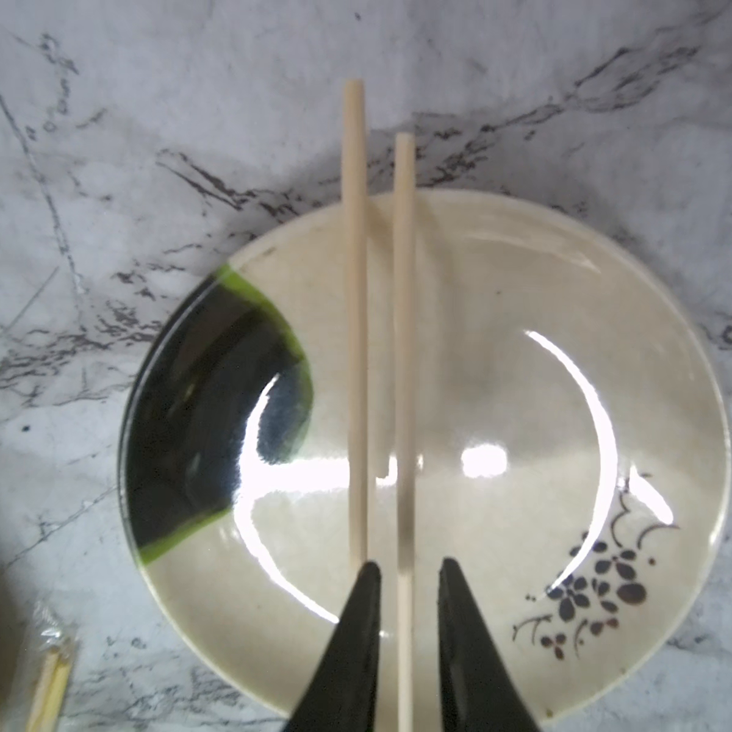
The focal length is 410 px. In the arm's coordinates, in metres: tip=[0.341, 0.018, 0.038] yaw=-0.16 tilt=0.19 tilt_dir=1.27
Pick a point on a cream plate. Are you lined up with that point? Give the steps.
Cream plate: at (537, 304)
Going straight down, the gripper lands at: (410, 514)
Offset right in the picture ≈ 0.031 m
Offset up in the picture ≈ 0.059 m
Picture right, in the arm's axes = (cos(yaw), sin(yaw)) = (cos(-0.16), sin(-0.16)) = (0.987, -0.159)
Picture up, in the arm's axes = (-sin(yaw), cos(yaw)) = (0.159, 0.987)
Move = offset right × picture right + offset up × picture up = 0.031 × (0.987, -0.159) + 0.059 × (0.159, 0.987) = (0.040, 0.053) m
Goal = tip + move = (0.341, 0.018) + (0.040, 0.053) = (0.381, 0.071) m
Distance to move = √(0.040² + 0.053²) = 0.066 m
Lined up (within 0.02 m)? 0.066 ≥ 0.02, so no
